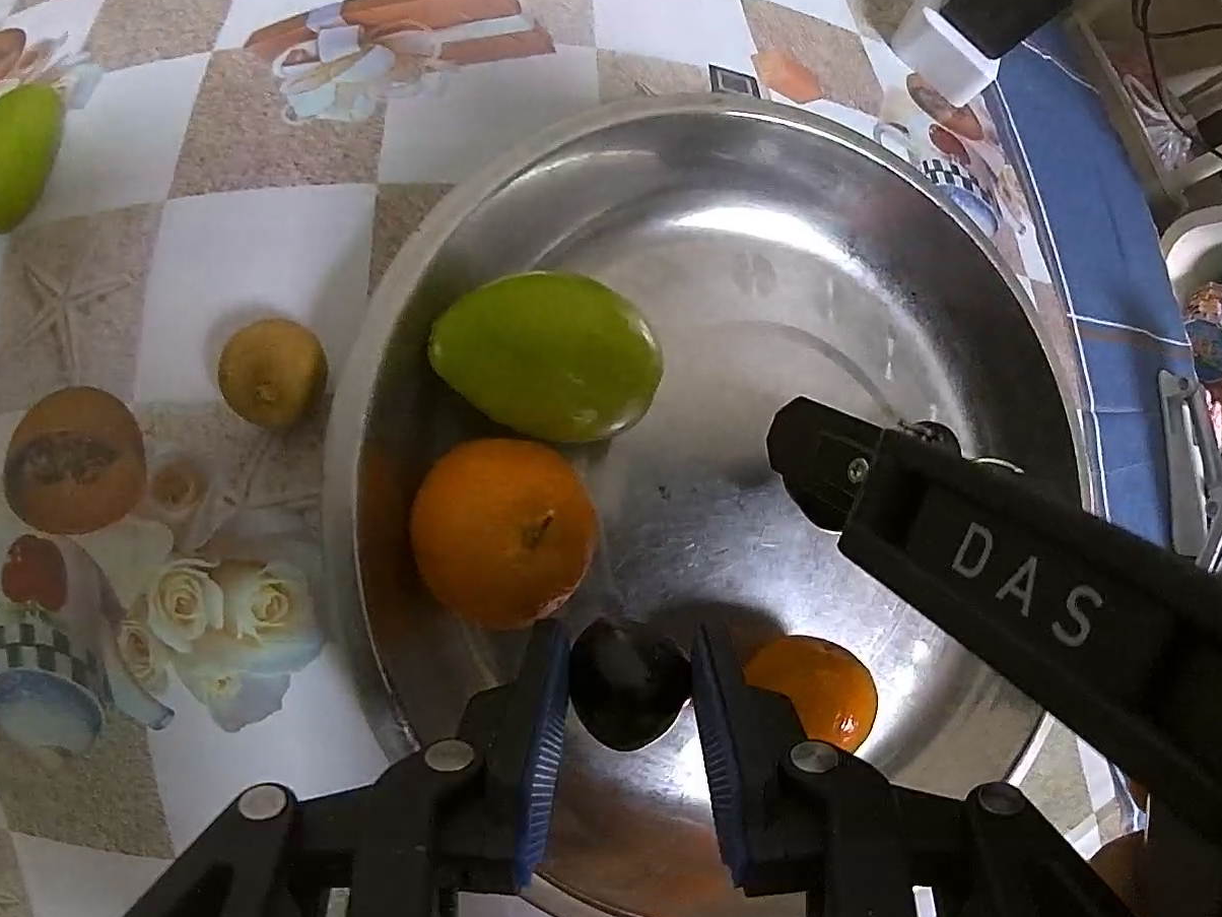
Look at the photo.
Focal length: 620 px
To set a block down between the green fruit at (552, 356) and the small brownish round fruit at (270, 366) in the image, which side of the green fruit at (552, 356) should it go on, left or right?
Left

In photo terms, if a rope tied to the small brownish round fruit at (270, 366) is pulled leftwards, does the small brownish round fruit at (270, 366) move away from the centre or toward the centre?
Away from the centre

